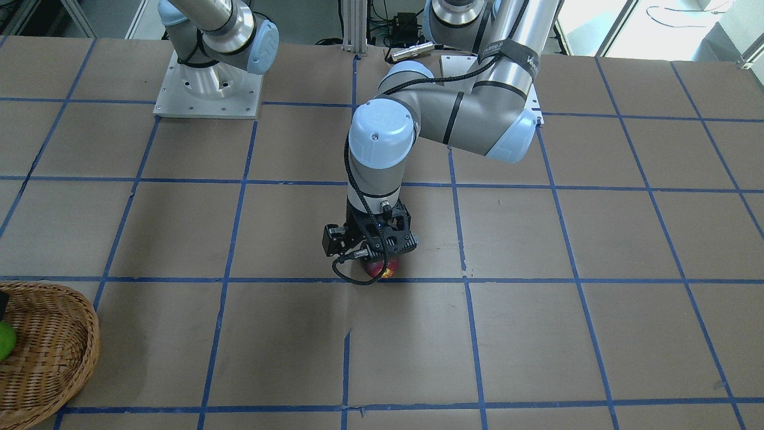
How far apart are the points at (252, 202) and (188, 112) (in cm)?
31.8
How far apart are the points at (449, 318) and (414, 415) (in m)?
0.190
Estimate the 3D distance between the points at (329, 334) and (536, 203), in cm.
55.5
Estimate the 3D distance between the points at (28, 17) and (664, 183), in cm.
315.8
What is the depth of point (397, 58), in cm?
116.4
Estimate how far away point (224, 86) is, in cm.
105.8
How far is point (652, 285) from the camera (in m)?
0.877
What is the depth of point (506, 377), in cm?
77.3
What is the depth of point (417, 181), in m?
0.985
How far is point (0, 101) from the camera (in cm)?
104.4
